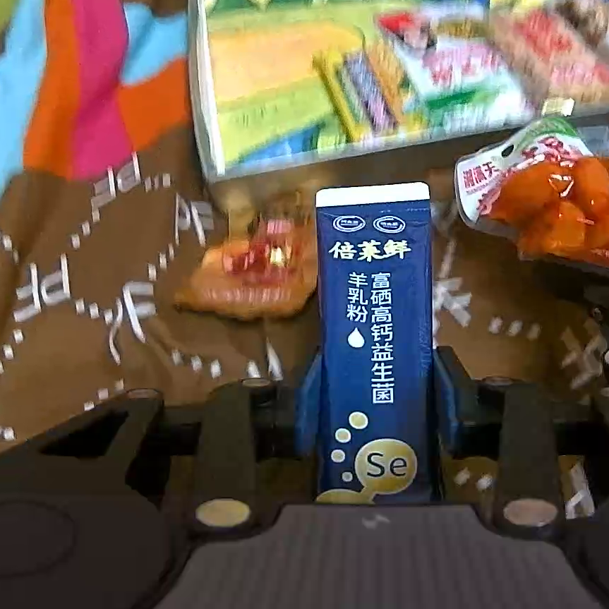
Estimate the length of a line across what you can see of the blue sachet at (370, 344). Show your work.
Actual span ≈ 2.9 cm
Endpoints: (320, 345), (432, 343)
Span in pixels = √((432 − 320)² + (345 − 343)²) = 112 px
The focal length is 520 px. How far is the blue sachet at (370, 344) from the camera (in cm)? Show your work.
Distance from the camera = focal length × actual span / span in pixels = 520 × 2.9 / 112 = 13.5 cm
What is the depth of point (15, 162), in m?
0.221
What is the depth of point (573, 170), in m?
0.183
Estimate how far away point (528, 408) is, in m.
0.090
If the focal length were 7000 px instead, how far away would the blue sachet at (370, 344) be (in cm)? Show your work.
Distance from the camera = focal length × actual span / span in pixels = 7000 × 2.9 / 112 = 181.2 cm
